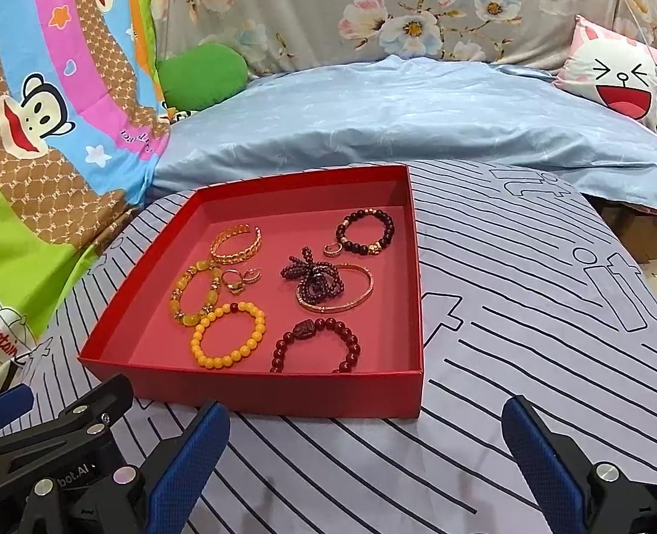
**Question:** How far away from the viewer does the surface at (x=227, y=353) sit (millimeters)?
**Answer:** Approximately 237 millimeters

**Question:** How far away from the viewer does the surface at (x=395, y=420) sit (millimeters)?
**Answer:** Approximately 177 millimeters

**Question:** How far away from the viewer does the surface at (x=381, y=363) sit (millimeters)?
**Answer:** Approximately 208 millimeters

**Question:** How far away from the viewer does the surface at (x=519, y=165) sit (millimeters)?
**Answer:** Approximately 475 millimeters

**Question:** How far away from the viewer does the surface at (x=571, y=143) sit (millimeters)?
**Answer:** Approximately 441 millimeters

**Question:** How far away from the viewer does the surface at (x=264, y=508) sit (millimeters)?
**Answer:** Approximately 148 millimeters

